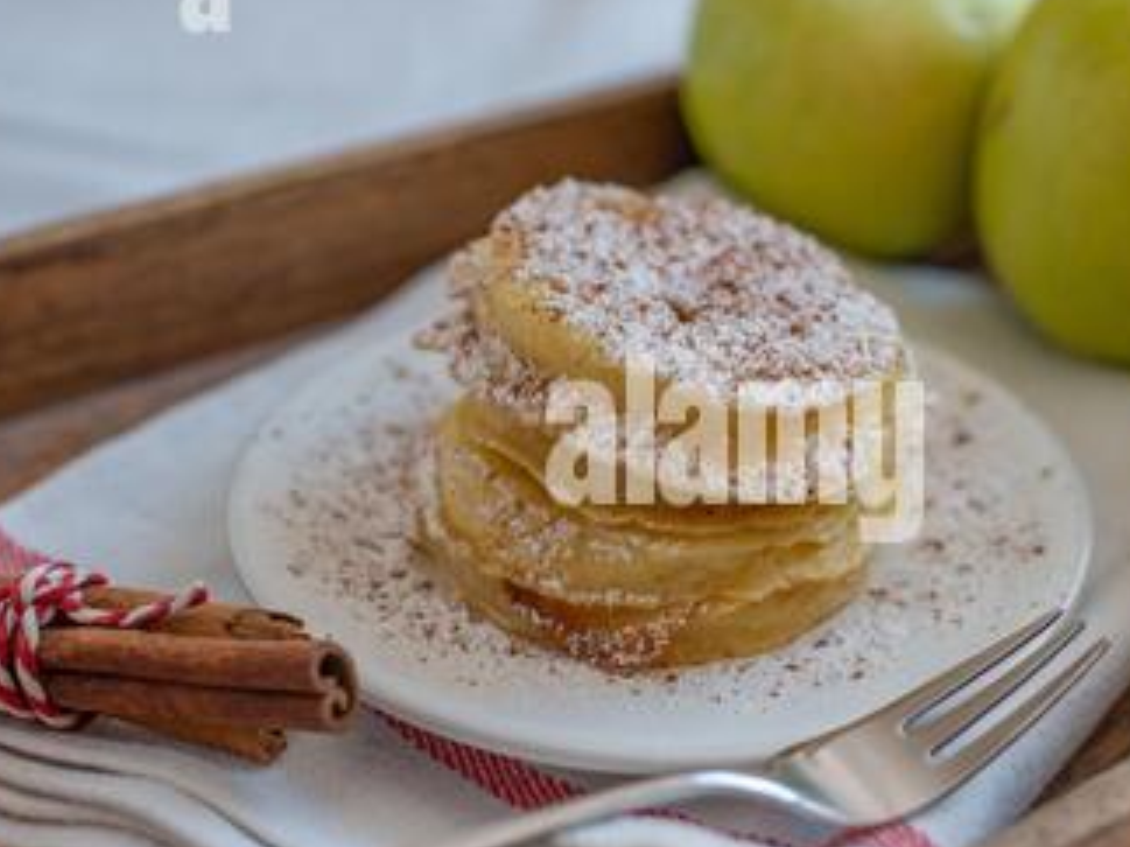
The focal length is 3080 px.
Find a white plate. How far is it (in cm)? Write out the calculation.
Location: (585, 712)
Endpoints: (243, 572), (1075, 593)
Size in the image = √((1075 − 243)² + (593 − 572)²) = 832 px
Actual size ≈ 15.5 cm
Distance = focal length × actual size ÷ size in the image = 3080 × 15.5 ÷ 832 = 57.4 cm
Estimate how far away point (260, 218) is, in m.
0.684
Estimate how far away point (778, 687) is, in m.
0.548
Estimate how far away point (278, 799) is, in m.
0.528
